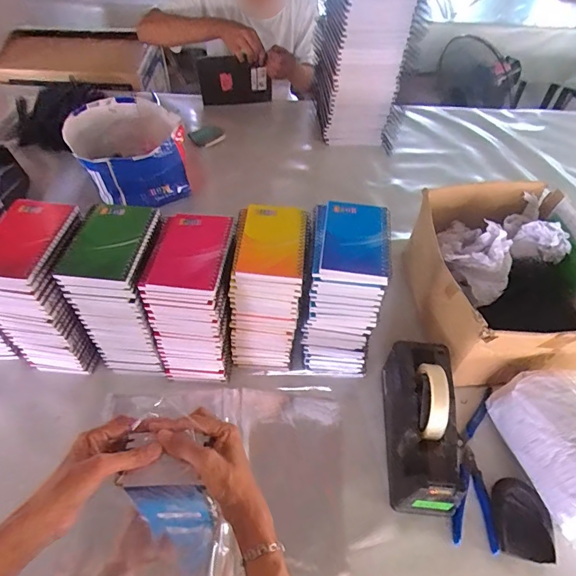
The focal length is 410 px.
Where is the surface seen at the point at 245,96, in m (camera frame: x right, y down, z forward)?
(-0.110, -0.496, 1.071)

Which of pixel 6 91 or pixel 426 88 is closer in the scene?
pixel 6 91

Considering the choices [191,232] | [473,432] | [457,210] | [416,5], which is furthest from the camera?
[416,5]

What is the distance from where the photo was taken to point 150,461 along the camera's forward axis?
16.65 inches

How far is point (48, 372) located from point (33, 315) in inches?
6.02

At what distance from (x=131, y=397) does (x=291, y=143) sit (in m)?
0.706

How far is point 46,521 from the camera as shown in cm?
35.9

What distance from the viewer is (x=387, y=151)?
0.979 m

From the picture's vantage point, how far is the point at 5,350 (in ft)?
1.996

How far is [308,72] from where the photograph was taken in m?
1.141

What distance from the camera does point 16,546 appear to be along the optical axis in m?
0.346

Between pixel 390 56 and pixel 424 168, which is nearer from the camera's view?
pixel 390 56

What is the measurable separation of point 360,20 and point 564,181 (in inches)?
24.79

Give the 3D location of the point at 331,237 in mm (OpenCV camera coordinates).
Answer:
(55, -64, 522)

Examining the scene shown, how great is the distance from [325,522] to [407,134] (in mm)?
828

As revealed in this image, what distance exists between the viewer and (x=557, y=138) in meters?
1.075

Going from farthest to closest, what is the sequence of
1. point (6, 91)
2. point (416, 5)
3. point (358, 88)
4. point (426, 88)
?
point (426, 88)
point (6, 91)
point (358, 88)
point (416, 5)

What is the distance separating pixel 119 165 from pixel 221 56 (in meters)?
0.407

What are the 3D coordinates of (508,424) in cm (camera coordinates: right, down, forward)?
(29.4, 18.2, 55.1)

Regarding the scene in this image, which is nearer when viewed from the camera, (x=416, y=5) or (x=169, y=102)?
(x=416, y=5)

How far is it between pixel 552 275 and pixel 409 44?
0.544 meters

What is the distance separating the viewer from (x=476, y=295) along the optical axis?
621 millimetres

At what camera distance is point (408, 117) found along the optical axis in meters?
0.942
